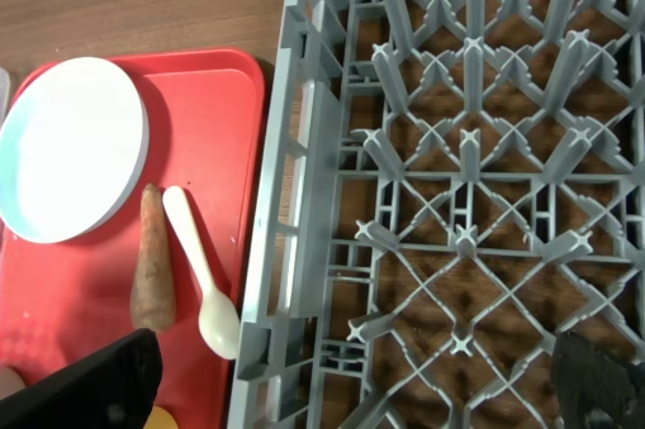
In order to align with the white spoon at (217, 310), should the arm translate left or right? left
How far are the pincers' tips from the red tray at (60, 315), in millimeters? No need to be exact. 393
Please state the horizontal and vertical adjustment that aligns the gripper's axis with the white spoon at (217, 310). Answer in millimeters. left 107 / down 135
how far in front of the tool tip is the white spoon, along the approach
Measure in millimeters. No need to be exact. 176
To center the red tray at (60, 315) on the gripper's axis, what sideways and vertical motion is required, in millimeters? left 272 / down 179
